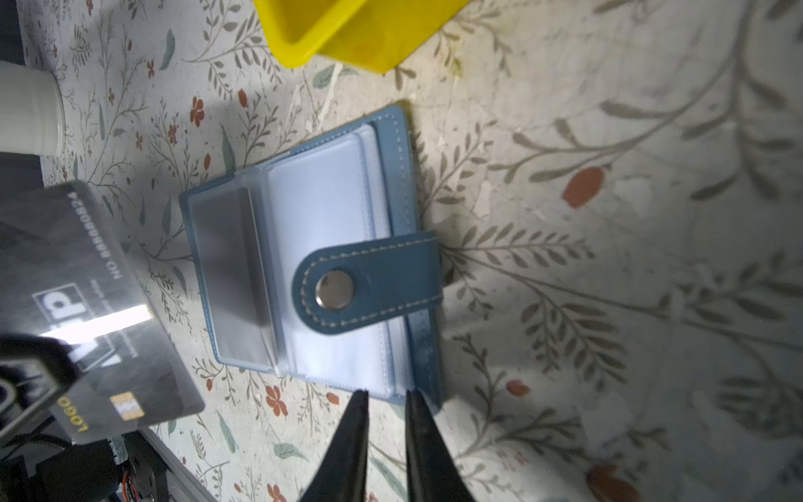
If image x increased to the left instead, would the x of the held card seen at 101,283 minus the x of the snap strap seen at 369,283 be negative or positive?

positive

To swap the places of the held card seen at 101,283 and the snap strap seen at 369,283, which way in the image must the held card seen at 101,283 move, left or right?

right

